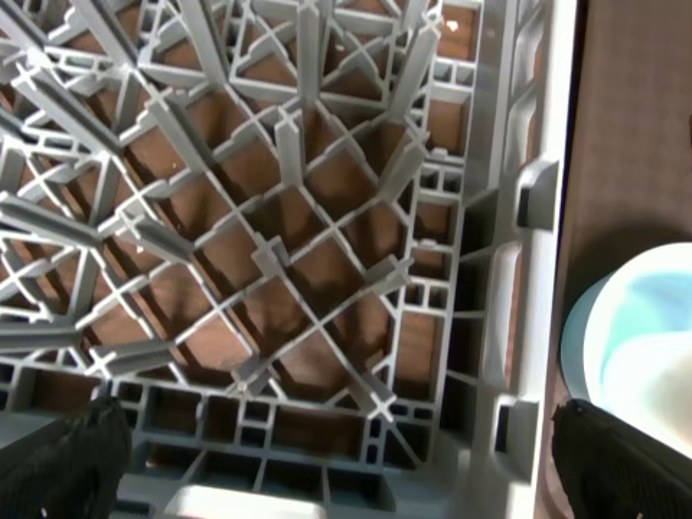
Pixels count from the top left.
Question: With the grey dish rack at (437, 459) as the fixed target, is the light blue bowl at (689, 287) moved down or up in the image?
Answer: down

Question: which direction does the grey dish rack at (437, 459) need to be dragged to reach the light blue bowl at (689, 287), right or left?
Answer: right

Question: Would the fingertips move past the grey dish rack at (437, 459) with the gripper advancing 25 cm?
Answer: yes

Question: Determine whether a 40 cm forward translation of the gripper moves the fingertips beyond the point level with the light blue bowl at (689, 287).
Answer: yes

